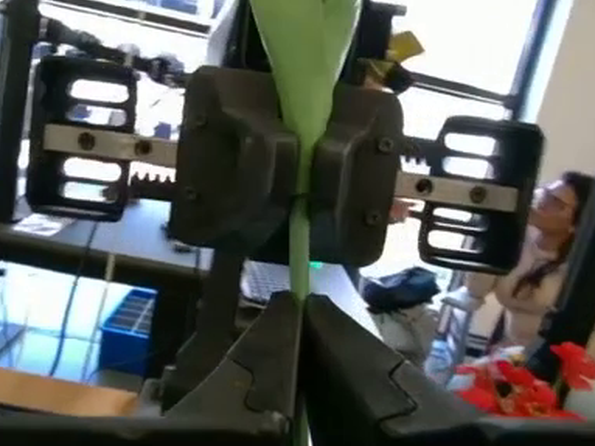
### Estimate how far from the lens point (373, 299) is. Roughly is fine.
310 centimeters

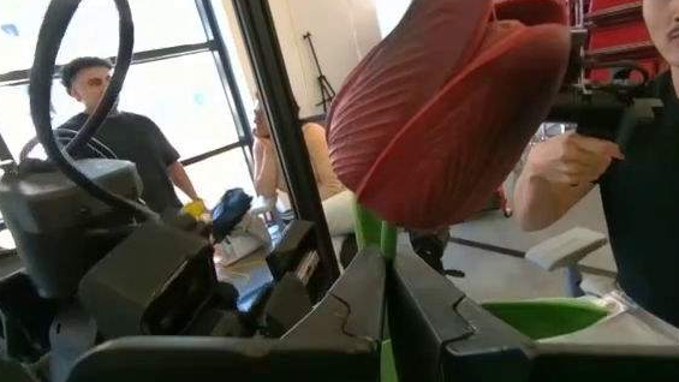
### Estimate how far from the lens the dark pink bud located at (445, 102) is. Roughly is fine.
8 centimeters

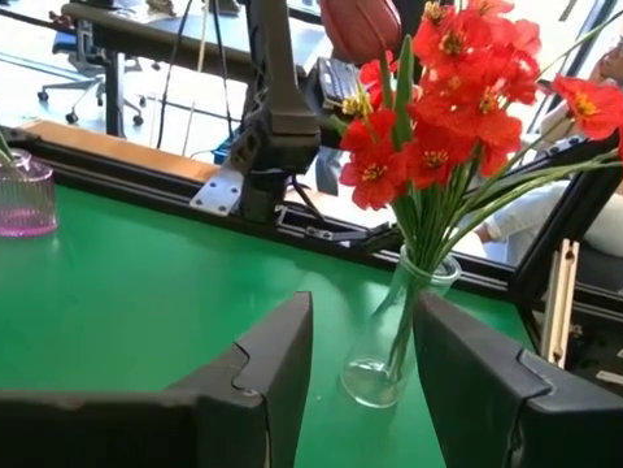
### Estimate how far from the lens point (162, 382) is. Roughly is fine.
33 centimeters

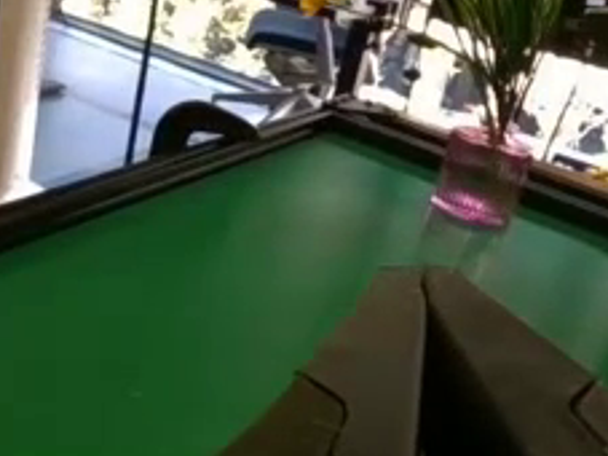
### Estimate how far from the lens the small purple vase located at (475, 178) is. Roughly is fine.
68 centimeters

